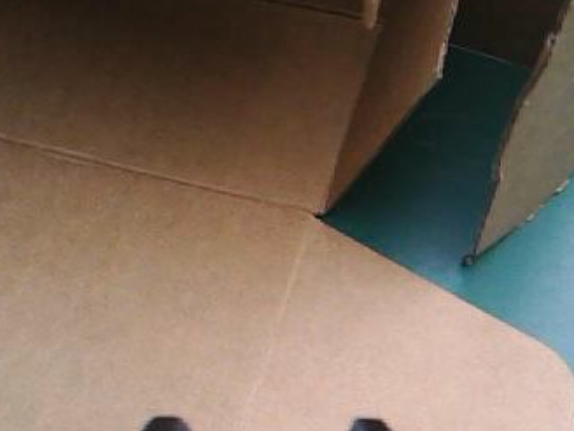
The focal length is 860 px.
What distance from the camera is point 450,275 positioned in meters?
0.297

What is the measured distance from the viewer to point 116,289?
0.955 ft

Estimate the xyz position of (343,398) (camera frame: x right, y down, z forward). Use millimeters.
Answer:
(18, 58, 272)

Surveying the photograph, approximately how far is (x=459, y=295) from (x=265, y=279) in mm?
66

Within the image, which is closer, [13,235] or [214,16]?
[13,235]

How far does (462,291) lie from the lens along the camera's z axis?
0.294 m

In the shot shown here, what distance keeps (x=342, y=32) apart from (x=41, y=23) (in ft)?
0.402

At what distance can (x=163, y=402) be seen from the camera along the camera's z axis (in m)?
0.270

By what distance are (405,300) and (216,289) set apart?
0.064 metres

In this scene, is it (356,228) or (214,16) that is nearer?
(356,228)

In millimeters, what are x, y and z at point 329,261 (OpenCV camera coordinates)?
(15, 16, 298)

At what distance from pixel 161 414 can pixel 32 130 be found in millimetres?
125

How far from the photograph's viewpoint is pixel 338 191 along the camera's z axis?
30.3cm

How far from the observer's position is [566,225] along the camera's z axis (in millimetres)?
309

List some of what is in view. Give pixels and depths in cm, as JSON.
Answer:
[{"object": "box", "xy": [16, 223], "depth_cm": 30.4}]

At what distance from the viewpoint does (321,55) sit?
34.8 centimetres

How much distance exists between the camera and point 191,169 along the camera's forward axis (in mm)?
318

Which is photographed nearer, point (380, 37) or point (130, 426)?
point (130, 426)
